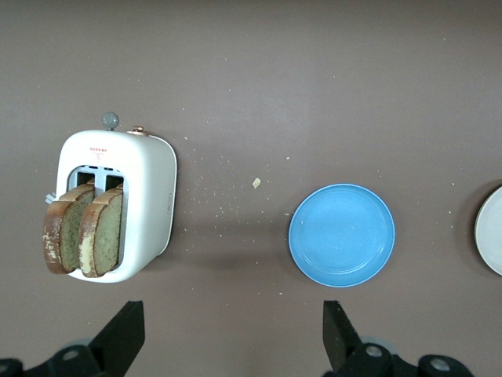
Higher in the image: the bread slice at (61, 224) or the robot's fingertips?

the bread slice at (61, 224)

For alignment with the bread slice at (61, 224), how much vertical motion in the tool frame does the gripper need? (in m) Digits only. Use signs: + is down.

-0.006

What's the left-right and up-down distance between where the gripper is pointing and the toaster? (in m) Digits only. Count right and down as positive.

[-0.152, -0.083]

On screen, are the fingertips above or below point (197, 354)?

above

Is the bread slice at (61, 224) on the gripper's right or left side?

left

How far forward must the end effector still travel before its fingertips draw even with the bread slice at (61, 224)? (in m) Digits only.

0.199

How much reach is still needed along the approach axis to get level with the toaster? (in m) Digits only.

0.264

